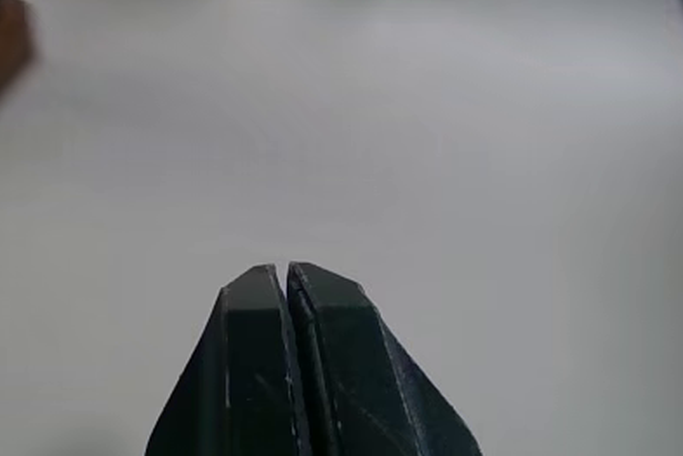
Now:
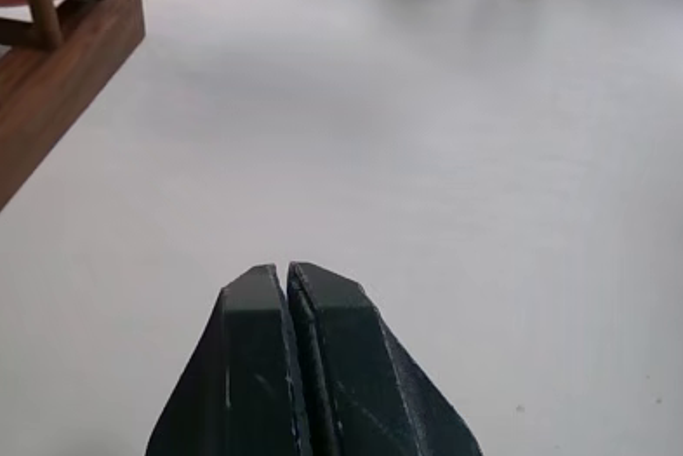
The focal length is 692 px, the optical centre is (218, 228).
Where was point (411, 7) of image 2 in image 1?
[334, 29]
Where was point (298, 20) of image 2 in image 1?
[213, 42]
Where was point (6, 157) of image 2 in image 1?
out of view
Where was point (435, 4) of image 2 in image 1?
[359, 25]
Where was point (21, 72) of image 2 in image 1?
out of view
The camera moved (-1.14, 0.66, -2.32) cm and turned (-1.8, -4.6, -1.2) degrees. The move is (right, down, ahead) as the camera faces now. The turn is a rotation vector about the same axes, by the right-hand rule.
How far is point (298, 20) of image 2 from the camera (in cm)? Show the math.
Same point in image 1: (213, 42)
Lens distortion: small
Without the rotation = (213, 42) rotated by (1.8, 4.6, 1.2) degrees = (273, 18)
Shift in x = 273 - 298 = -25 px
Pixels from centre = 273 - 218 = 55 px
Depth = (focal length · move right - pixels from centre · move ahead) / shift = (692 · (-1.14) - 55 · (-2.32)) / (-25) = (-788.88 - (-127.6)) / (-25) = -661.28 / (-25) = 26.5 cm
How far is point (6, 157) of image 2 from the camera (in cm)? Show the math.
Same point in image 1: out of view, so can't triangulate
Depth ≈ 19.3 cm
